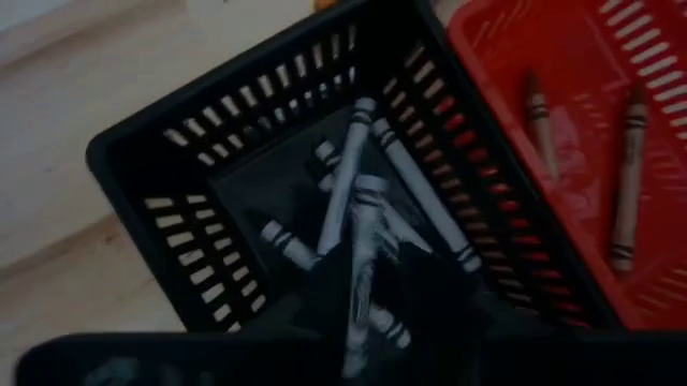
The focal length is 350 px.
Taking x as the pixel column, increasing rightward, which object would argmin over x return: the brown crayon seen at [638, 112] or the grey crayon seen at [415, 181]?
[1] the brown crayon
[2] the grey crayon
2
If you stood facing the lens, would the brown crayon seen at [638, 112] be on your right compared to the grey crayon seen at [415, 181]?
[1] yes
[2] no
2
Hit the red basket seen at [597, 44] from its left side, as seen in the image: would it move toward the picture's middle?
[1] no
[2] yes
1
